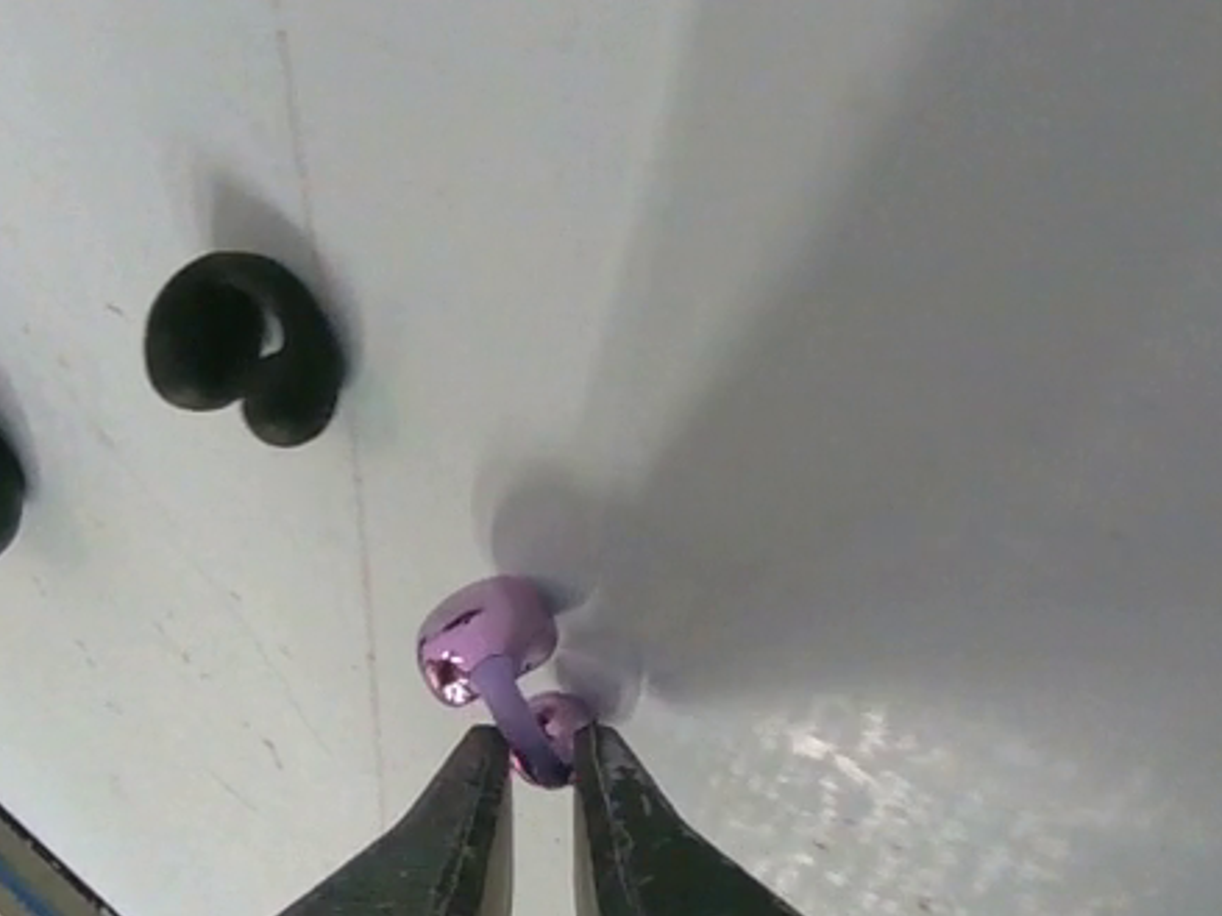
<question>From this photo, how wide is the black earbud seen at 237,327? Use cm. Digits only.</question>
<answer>2.5</answer>
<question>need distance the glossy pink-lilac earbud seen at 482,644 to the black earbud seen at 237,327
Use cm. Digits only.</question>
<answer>5.0</answer>
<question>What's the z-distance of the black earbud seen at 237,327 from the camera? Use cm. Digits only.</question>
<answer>14.9</answer>
